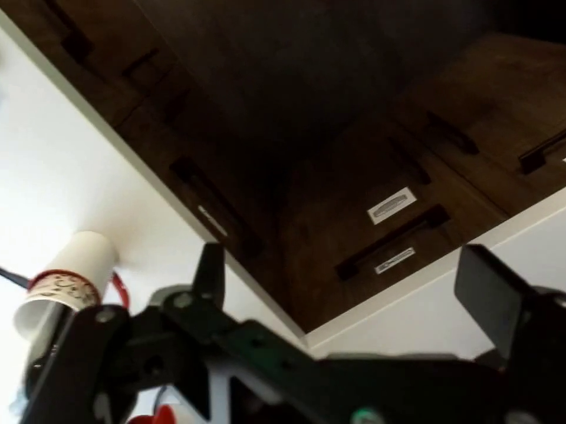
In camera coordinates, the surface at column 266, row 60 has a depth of 1323 mm.
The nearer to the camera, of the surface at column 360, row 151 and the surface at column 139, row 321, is the surface at column 139, row 321.
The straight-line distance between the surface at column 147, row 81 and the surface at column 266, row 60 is 567 mm.
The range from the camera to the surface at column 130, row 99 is 696 mm.
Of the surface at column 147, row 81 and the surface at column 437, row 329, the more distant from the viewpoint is the surface at column 147, row 81.
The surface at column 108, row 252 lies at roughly 584 mm from the camera.
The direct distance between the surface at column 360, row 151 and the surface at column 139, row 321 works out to 1154 mm.
